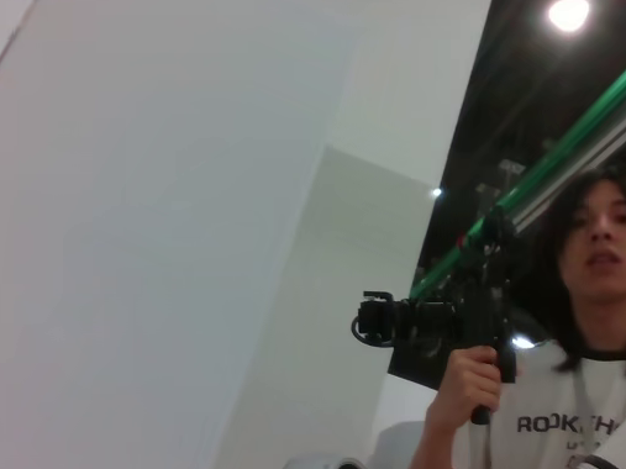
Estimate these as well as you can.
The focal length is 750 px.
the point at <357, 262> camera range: 193 cm
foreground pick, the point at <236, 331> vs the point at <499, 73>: the point at <236, 331>
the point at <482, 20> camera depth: 230 cm
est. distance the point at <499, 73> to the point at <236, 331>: 376 cm
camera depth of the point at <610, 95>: 326 cm
